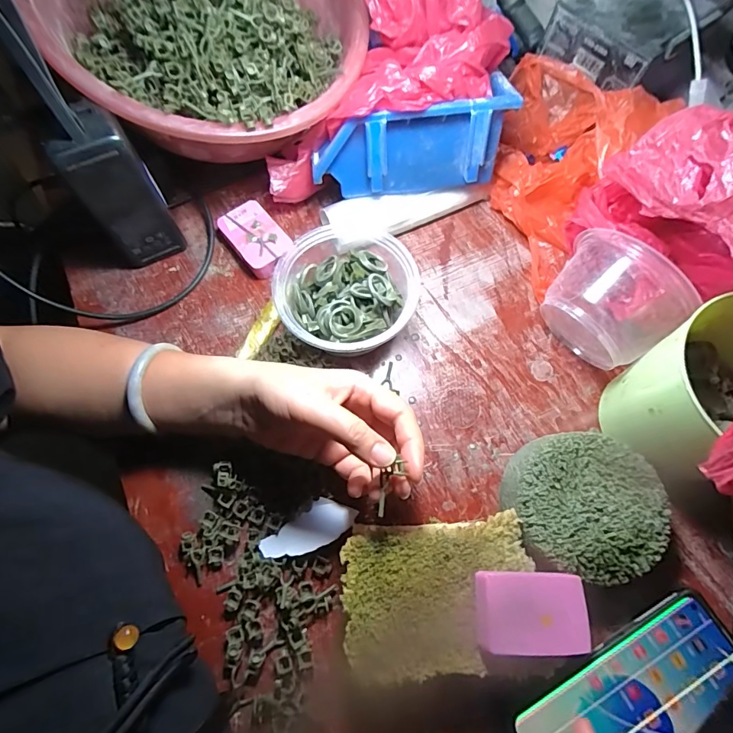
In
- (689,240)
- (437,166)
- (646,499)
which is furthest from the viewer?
(437,166)

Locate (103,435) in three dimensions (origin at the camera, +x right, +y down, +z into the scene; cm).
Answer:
(-20.8, 5.5, 33.9)

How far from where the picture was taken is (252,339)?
37.9cm

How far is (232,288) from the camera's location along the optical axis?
409 millimetres

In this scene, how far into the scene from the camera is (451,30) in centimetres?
35.3

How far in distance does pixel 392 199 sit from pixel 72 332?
0.299 m

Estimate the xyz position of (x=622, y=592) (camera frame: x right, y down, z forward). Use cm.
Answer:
(18.9, 16.6, 31.6)

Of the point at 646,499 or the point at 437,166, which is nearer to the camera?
the point at 646,499

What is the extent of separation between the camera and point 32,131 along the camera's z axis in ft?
3.801

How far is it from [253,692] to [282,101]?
0.435 metres

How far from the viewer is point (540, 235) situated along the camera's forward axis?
0.410m

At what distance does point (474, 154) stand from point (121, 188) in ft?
0.952

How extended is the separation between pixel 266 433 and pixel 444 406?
0.501 ft

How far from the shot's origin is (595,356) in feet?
1.175

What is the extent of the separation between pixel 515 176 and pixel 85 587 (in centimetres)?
43.4

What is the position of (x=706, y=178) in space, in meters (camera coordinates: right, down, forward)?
(0.178, -0.099, 0.225)

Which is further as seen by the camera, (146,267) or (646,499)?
(146,267)

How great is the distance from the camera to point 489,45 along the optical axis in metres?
0.341

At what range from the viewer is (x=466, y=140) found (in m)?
0.372

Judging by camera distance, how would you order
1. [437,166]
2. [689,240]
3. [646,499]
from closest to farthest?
1. [646,499]
2. [689,240]
3. [437,166]

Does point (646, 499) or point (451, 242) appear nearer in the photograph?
point (646, 499)

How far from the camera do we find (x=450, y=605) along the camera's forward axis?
277 millimetres

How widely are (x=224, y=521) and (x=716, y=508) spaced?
14.88 inches
